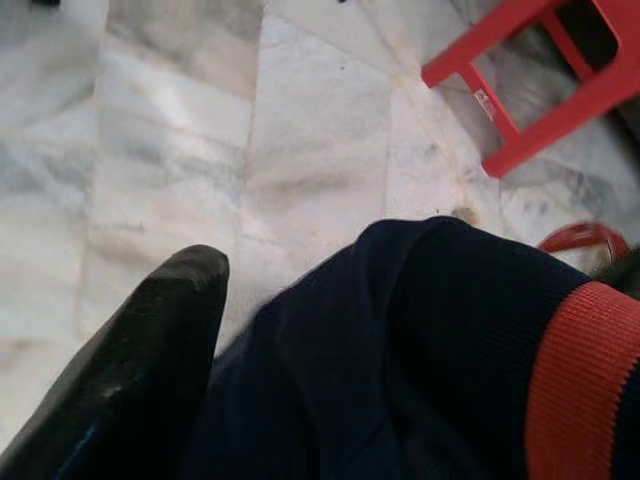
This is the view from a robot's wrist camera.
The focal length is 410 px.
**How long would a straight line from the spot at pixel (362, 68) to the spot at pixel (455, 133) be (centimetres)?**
28.3 centimetres

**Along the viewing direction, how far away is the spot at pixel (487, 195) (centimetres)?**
100.9 centimetres

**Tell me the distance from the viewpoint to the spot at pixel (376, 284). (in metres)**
0.105 metres

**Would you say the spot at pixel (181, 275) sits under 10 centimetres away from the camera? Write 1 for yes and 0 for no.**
1

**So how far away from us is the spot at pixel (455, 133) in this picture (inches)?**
40.0 inches

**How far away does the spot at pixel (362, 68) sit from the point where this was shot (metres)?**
0.960 metres

